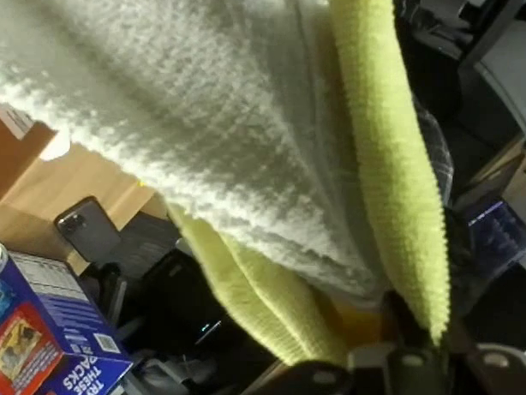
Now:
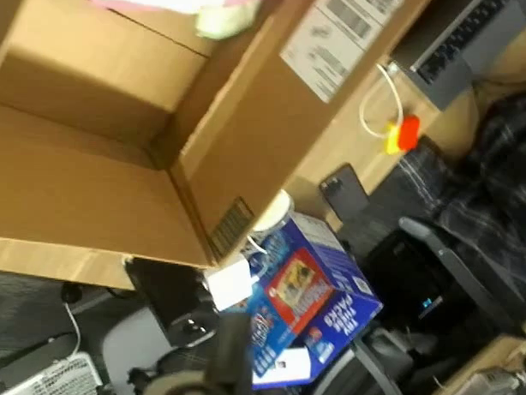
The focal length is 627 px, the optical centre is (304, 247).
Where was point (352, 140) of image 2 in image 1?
[95, 170]
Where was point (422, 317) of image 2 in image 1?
[199, 342]
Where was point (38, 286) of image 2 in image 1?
out of view
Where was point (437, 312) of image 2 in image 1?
[215, 335]
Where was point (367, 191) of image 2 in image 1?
[117, 227]
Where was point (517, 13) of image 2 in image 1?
hidden
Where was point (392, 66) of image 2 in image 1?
hidden
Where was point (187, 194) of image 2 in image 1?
out of view
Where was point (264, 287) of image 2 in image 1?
out of view
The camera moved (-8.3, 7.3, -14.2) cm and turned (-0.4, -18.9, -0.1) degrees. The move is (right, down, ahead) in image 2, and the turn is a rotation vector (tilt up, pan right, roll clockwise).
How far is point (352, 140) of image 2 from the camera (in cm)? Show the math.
Match in image 1: (95, 170)
Lens distortion: small
Corrected for the turn = (95, 170) rotated by (0.4, 18.9, 0.1) degrees = (309, 169)
Parallax in x = 309 − 352 = -43 px
Pixels from centre = 309 − 304 = 5 px
Depth = (focal length × move right − pixels from centre × move ahead) / parallax = (627 × (-8.3) − 5 × (-14.2)) / (-43) = (-5204.1 − (-71)) / (-43) = -5133.1 / (-43) = 119.4 cm
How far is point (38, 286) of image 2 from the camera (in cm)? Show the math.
Match in image 1: out of view, so can't triangulate
Estimated depth ≈ 210.0 cm
